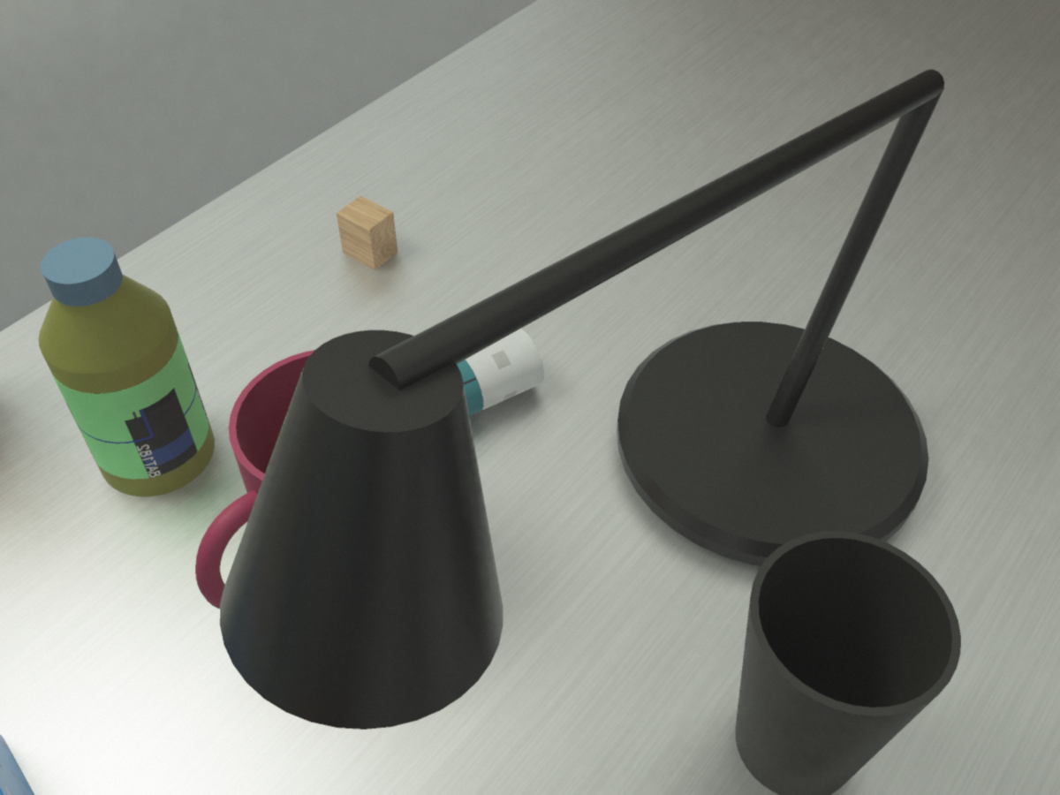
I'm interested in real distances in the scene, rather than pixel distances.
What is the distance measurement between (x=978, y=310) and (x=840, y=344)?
0.107m

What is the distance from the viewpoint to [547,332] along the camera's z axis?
60.4 centimetres

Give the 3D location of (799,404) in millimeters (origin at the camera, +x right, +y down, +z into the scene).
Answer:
(141, 3, 545)

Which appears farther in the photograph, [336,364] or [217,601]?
[217,601]

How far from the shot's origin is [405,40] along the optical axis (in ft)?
3.400

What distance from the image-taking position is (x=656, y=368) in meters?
0.561

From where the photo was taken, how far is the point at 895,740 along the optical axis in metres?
0.444

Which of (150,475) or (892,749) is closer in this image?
(892,749)

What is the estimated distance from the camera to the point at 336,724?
0.935 feet

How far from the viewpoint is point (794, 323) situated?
2.001 ft

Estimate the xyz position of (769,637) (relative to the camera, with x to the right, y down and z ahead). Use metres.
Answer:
(0.097, 0.097, 0.421)

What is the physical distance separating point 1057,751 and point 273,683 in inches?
13.38

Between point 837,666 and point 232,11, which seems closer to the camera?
point 837,666

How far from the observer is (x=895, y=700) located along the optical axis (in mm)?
400

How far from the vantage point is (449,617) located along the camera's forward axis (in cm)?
28.2

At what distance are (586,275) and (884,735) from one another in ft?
0.645

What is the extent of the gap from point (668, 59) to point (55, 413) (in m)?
0.508
